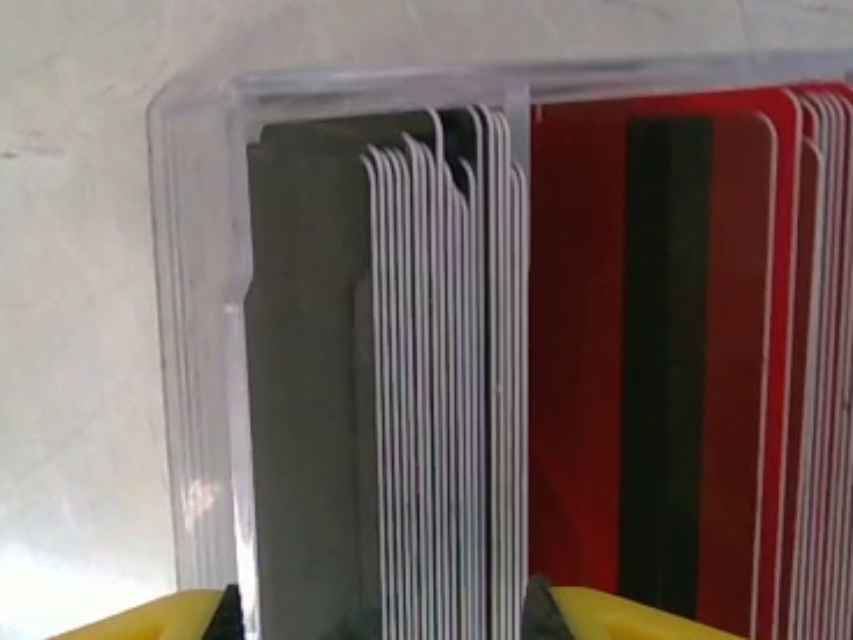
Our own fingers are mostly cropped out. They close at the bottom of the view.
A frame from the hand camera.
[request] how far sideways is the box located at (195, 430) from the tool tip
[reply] 1.3 inches to the left
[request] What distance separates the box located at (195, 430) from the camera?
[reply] 6.3 inches
